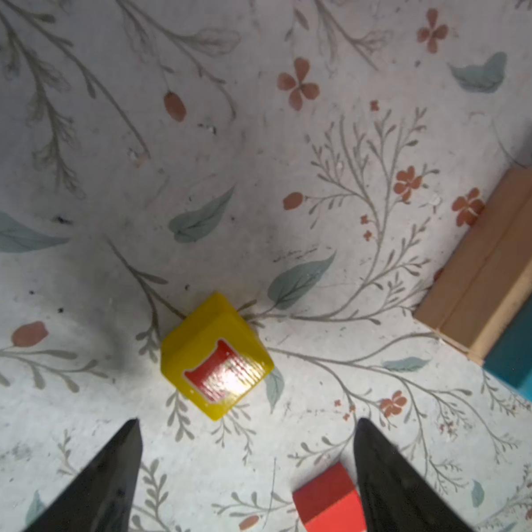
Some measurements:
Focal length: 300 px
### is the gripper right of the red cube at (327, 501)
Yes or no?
No.

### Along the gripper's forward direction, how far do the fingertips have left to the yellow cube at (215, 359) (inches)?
0.6 inches.

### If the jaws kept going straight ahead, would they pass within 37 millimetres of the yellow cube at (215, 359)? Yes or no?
Yes.

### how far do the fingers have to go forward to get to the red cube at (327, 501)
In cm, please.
Close to 1.9 centimetres.

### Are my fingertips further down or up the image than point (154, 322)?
The fingertips are further down in the image.

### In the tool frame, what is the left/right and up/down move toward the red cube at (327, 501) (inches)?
You'd move 1.6 inches right and 2.8 inches down.

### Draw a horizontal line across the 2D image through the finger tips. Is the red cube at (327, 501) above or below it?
In the 2D image, the red cube at (327, 501) is below the finger tips.

